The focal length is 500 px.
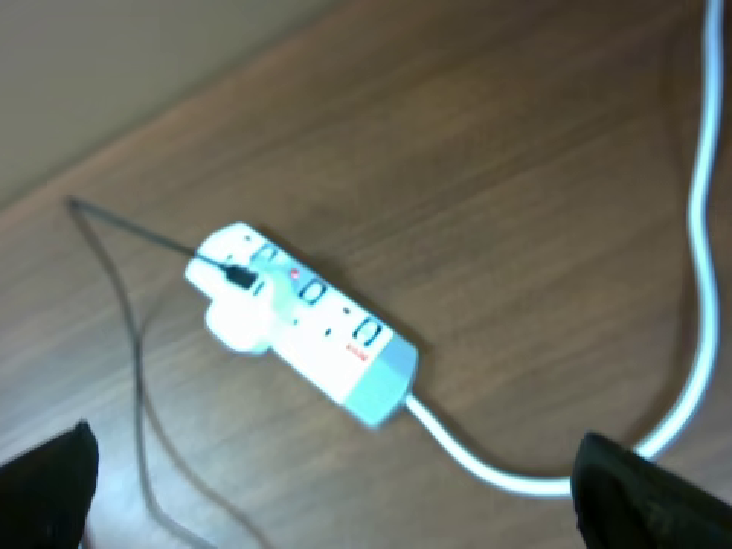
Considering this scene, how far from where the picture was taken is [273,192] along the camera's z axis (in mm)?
447

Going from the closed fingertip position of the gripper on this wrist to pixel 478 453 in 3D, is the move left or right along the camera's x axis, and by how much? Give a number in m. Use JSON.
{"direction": "right", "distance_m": 0.084}

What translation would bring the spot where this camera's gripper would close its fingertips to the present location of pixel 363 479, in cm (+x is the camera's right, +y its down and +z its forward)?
(0.4, 11.5, 26.8)

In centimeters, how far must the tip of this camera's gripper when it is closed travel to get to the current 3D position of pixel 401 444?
28.6

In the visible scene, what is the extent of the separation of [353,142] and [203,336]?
216 mm

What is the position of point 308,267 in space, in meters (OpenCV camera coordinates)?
(-0.049, -0.006, 0.419)

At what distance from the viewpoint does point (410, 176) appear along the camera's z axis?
1.395ft

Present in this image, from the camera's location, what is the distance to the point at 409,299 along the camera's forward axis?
0.395 meters

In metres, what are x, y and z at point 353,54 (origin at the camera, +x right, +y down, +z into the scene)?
(-0.013, -0.212, 0.474)

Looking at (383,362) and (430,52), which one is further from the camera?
(430,52)

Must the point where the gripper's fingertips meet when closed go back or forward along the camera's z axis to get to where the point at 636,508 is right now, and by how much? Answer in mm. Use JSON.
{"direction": "back", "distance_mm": 17}

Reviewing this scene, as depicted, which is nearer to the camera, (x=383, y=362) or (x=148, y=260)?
(x=383, y=362)

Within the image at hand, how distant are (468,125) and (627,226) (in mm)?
149

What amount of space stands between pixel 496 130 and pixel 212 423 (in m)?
0.337

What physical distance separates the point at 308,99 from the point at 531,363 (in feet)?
1.009

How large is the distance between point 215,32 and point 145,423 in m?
0.363

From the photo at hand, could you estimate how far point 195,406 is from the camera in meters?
0.403

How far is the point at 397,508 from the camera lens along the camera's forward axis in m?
0.353

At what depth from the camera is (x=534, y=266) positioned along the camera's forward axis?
0.382 m

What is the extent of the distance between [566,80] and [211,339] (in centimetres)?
37.1

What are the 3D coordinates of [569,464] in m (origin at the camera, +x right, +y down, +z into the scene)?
(0.136, 0.128, 0.341)

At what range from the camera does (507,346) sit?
1.211 feet

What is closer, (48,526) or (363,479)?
(48,526)

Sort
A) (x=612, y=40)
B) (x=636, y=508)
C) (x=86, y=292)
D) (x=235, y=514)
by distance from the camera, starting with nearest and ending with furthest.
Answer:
(x=636, y=508) → (x=235, y=514) → (x=612, y=40) → (x=86, y=292)

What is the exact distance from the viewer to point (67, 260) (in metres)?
0.472

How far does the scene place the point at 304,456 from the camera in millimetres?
375

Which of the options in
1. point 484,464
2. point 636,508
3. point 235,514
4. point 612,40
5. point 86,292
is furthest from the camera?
point 86,292
